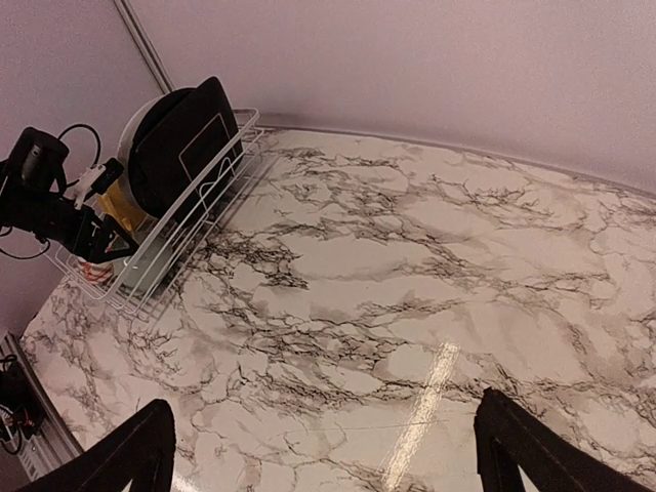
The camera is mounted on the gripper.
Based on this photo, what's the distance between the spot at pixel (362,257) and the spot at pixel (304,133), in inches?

Approximately 13.3 inches.

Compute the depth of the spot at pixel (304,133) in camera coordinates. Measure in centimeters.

Depth: 69.3 centimeters.

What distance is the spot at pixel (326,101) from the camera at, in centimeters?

64.6 centimeters from the camera.

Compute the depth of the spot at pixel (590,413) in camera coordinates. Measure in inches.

The camera is 10.5 inches from the spot at pixel (590,413).

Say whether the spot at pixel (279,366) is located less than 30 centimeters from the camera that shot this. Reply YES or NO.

NO

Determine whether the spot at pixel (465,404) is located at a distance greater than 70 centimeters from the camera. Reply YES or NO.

NO

